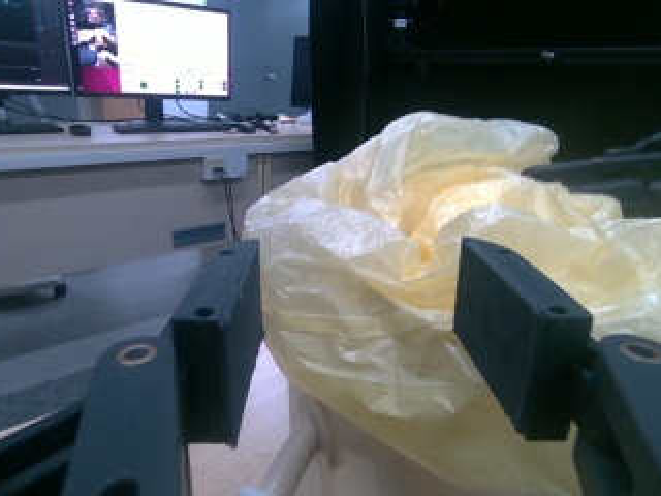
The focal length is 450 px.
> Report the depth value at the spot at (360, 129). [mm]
1555
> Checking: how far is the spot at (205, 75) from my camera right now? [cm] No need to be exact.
180
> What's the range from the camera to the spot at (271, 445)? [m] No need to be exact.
0.46
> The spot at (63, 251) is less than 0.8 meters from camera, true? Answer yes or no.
No
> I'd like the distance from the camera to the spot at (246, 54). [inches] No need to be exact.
175
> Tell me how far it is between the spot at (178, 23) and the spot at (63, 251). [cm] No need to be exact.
95
